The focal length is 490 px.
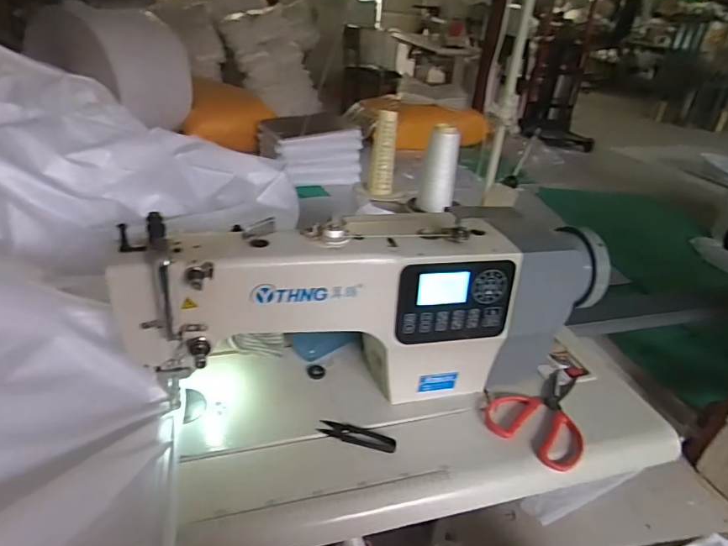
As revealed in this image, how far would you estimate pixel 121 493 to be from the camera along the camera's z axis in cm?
50.0

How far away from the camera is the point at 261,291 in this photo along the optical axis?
52.3cm

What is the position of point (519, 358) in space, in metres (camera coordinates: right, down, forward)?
(0.228, 0.126, 0.723)

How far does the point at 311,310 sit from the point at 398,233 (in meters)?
0.144

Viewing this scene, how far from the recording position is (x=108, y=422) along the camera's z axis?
57.3cm

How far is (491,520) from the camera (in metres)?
1.330

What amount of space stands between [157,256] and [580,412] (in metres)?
0.574

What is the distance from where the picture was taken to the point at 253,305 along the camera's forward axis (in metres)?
0.533

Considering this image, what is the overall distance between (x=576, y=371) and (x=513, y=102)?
0.468 meters

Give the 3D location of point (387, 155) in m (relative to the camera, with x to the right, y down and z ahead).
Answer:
(0.050, -0.247, 1.034)

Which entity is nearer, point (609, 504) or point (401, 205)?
point (401, 205)

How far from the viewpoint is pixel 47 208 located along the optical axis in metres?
0.951

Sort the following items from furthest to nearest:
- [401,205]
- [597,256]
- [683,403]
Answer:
[683,403]
[401,205]
[597,256]

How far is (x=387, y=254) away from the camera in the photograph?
552 millimetres

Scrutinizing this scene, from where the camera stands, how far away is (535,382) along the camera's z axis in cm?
72.8

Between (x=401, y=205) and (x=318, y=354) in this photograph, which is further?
(x=401, y=205)

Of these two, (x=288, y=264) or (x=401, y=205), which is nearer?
(x=288, y=264)

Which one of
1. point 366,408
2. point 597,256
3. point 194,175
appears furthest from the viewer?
point 194,175

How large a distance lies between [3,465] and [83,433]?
7.6cm

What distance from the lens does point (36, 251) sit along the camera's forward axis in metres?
0.945

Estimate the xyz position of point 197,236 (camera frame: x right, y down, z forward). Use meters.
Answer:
(-0.194, -0.042, 0.567)

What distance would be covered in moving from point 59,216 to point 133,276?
0.627m

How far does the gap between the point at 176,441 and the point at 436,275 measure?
359 mm
